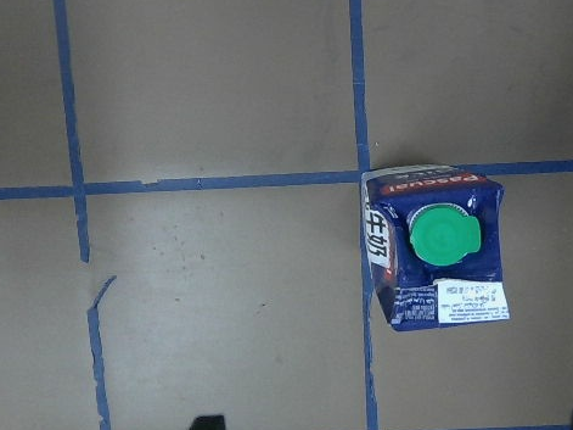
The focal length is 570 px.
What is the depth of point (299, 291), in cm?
49.9
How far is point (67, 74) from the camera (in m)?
0.473
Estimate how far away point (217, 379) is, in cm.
51.2
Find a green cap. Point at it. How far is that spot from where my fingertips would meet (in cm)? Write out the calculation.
Where the fingertips would meet: pixel (394, 424), depth ≈ 16.0 cm
Green cap: pixel (443, 233), depth ≈ 29.2 cm
Ahead = object depth - fingertip depth = 29.2 - 16.0 = 13.2 cm
Right of the fingertips ≈ 3.5 cm
Down from the fingertips ≈ -5.1 cm
Total distance = √(ahead² + right² + down²) = √(13.2² + 3.5² + (-5.1)²) = 14.6 cm
